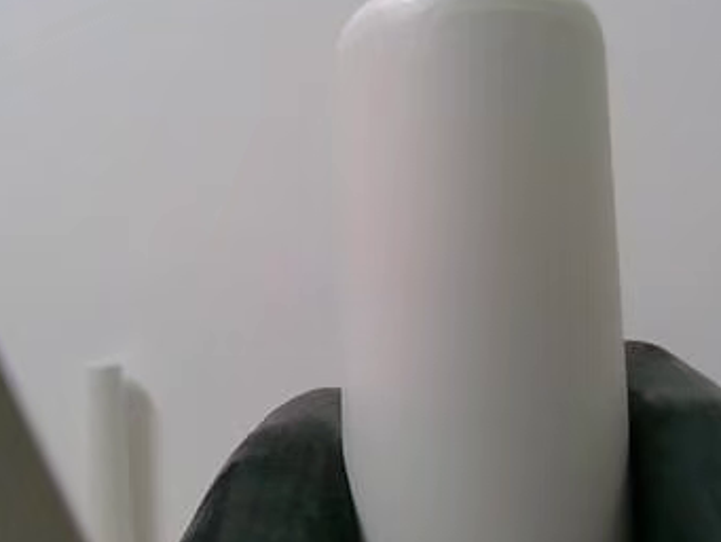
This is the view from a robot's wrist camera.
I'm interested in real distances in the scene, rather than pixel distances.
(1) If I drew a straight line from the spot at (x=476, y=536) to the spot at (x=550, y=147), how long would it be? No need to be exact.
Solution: 3 cm
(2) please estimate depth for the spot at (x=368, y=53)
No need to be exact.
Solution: 8 cm
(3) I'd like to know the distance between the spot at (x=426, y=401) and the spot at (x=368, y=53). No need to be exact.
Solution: 3 cm
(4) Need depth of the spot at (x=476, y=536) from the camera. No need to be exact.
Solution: 7 cm
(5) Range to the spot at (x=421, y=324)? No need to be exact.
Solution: 7 cm
